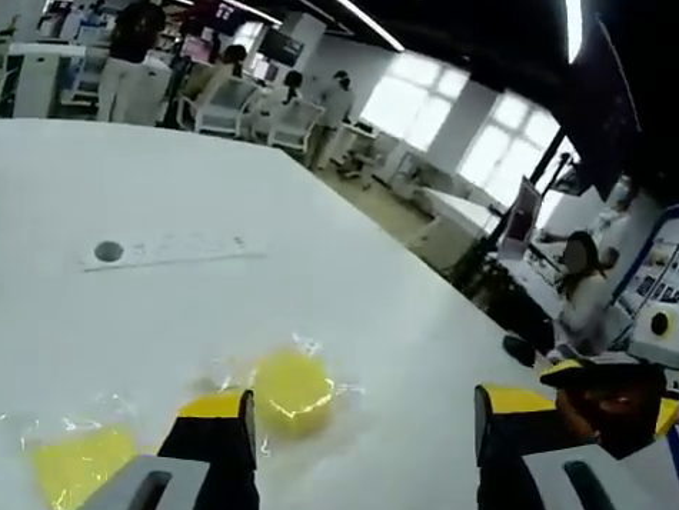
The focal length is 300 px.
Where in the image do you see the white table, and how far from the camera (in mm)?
(373, 295), 536 mm

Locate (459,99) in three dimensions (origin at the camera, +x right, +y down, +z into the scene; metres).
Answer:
(2.024, -2.700, 4.430)

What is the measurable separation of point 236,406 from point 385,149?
5.074 metres

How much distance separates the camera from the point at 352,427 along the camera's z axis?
0.282 m

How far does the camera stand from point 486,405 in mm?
81

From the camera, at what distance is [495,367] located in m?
0.494

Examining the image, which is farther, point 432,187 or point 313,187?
point 432,187

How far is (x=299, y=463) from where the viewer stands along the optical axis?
0.223m

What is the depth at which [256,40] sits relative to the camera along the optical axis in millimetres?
5171

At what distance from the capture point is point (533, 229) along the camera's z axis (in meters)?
0.916

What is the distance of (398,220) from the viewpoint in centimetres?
398.8

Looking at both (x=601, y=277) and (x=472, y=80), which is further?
(x=472, y=80)

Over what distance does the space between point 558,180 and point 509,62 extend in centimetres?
313.1

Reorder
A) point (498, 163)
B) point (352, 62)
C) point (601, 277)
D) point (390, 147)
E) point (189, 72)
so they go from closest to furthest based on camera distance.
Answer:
1. point (601, 277)
2. point (189, 72)
3. point (498, 163)
4. point (390, 147)
5. point (352, 62)

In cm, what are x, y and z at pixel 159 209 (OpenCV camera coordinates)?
(-30.3, -7.5, 43.9)

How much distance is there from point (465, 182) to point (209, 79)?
3.896 meters

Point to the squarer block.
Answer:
[76, 463]

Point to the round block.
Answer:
(290, 387)

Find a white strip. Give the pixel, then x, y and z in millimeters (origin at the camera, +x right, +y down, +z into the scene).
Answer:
[173,252], at (-233, -3, 379)

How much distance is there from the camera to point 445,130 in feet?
15.190

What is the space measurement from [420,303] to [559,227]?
13.779 ft
